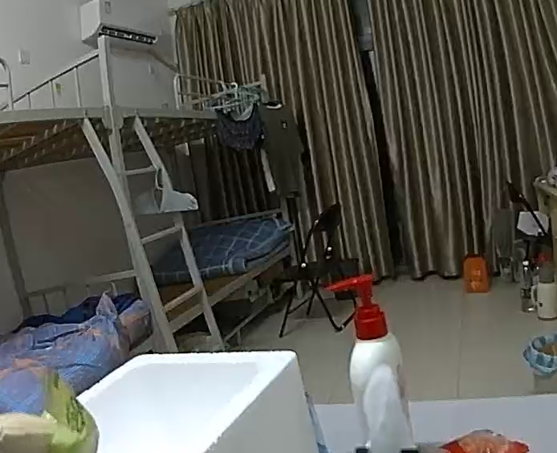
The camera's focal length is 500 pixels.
Report the point-to-point distance between the box at (209, 431) and the point at (385, 407). (in m) Format: JSON
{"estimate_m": 0.20}
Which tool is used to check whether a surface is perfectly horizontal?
A spirit level
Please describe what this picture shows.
The picture shows a dormitory-style room with metal-framed bunk beds, long curtains, a folding chair, and a foreground surface holding a white box and a bottle with a red pump top.
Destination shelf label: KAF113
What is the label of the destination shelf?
The destination shelf label is KAF113.
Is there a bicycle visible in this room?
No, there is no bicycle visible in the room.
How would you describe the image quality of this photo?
The image is somewhat soft and grainy, with limited fine detail.
